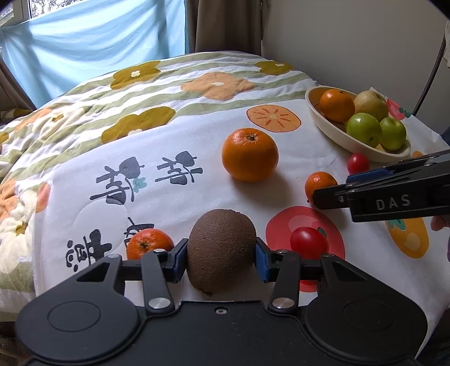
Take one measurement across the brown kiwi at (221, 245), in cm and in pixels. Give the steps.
Physical size ≈ 5.6 cm
Edge pixels: (220, 292), (222, 209)
Size in pixels = √((222 - 220)² + (292 - 209)²) = 83 px
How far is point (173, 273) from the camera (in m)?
0.10
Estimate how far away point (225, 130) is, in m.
0.28
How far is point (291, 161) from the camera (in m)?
0.24
